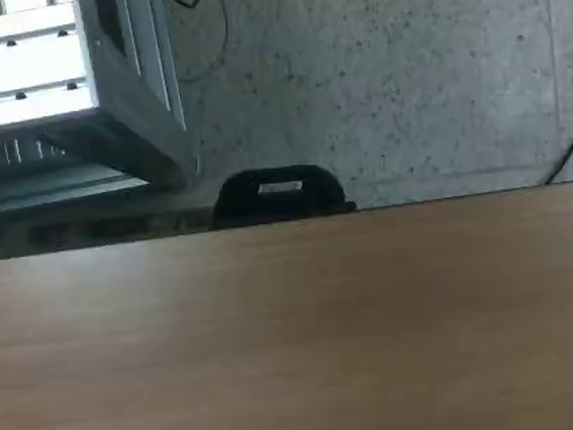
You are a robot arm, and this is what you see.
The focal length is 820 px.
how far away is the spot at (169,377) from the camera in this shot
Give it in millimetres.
Roughly 519 mm
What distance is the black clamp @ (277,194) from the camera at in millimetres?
Roughly 844 mm
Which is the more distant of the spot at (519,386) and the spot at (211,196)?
The spot at (211,196)
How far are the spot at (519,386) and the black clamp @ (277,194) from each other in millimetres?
Roughly 378 mm
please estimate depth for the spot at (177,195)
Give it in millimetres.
Roughly 1209 mm
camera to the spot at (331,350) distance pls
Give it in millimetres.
Roughly 522 mm
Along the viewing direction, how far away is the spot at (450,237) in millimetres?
Roughly 524 mm
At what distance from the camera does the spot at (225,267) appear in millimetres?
Roughly 521 mm
